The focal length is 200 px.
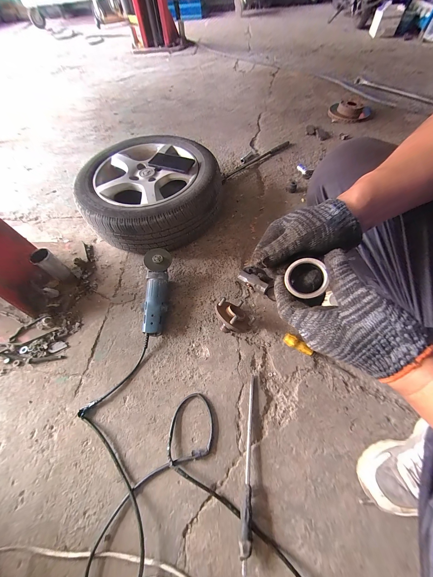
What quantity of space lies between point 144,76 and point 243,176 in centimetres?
177.6

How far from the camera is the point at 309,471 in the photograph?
44.0 cm

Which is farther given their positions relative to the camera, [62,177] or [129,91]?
[129,91]

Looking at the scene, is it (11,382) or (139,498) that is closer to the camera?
(139,498)

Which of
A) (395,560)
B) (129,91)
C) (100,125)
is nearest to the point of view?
(395,560)

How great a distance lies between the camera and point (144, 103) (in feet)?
4.81

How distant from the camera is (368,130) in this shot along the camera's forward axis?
3.679ft

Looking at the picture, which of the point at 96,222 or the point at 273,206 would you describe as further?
the point at 273,206

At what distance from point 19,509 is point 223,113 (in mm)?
1852

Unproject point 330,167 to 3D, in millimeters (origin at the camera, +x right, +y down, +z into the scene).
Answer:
(195, -206, 346)

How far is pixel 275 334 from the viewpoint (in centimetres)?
59.7

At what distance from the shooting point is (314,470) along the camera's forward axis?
44.0cm

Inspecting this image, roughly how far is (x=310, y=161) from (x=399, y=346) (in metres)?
1.12

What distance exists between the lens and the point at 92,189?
2.297ft

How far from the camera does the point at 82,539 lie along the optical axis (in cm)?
40.3

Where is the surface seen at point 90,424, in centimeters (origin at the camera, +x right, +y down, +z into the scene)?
(-30.8, 33.2, 49.6)

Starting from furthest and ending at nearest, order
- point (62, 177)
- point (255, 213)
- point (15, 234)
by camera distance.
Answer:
point (62, 177)
point (255, 213)
point (15, 234)

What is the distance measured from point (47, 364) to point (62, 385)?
8.1cm

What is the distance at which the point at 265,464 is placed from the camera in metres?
0.45

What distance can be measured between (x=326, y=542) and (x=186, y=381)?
15.92 inches

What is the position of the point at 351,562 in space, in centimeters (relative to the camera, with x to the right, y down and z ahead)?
(24.8, 50.4, 37.3)

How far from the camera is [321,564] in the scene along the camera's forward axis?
0.37 metres

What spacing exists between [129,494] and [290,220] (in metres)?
0.62
